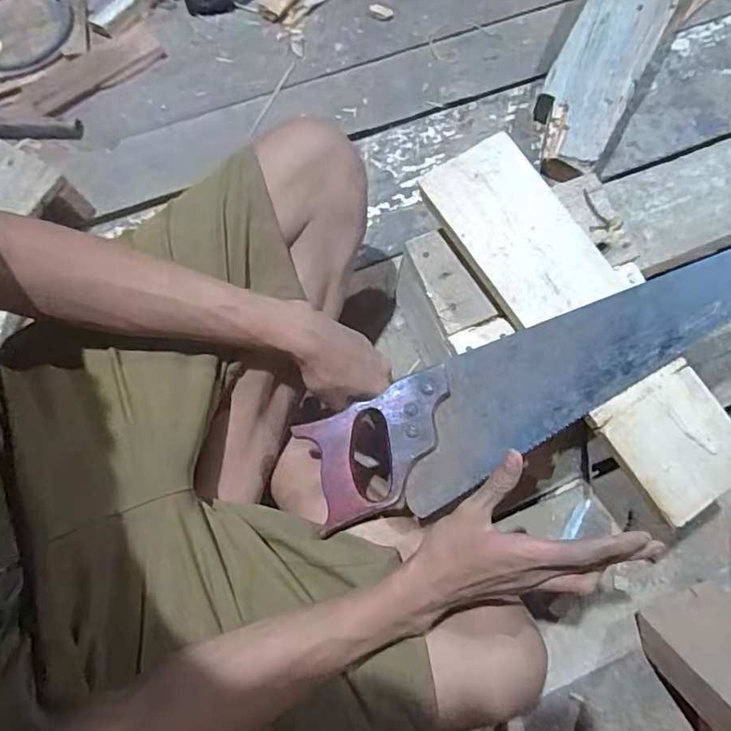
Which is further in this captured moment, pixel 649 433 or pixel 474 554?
pixel 649 433

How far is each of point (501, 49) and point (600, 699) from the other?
2.716 feet

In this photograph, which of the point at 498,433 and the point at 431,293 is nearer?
the point at 498,433

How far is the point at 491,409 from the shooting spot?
0.459 meters

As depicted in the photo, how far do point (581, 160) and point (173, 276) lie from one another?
50.4 cm

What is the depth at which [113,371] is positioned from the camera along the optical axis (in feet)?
1.444

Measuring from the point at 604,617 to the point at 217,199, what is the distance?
570 millimetres

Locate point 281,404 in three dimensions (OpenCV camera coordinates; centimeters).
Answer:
(-7.6, 3.8, 50.4)

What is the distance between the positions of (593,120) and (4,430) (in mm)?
696

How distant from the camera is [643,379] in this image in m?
0.458

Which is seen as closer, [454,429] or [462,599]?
[462,599]

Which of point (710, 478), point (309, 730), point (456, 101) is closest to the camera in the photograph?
point (710, 478)

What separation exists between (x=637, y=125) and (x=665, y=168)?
7.2 cm

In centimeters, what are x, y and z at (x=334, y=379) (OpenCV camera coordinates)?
(-2.6, 1.4, 47.1)

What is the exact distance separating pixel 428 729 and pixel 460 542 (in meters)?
0.146

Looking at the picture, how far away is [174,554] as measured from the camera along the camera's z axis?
0.414 m

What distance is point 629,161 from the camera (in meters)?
0.701

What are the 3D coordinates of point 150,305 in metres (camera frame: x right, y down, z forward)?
(-0.158, -0.043, 0.414)

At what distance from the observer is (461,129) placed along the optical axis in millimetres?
724

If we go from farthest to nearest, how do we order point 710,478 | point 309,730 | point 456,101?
point 456,101
point 309,730
point 710,478

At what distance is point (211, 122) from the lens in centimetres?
73.9

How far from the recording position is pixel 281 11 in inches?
30.86

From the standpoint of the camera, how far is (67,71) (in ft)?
2.514
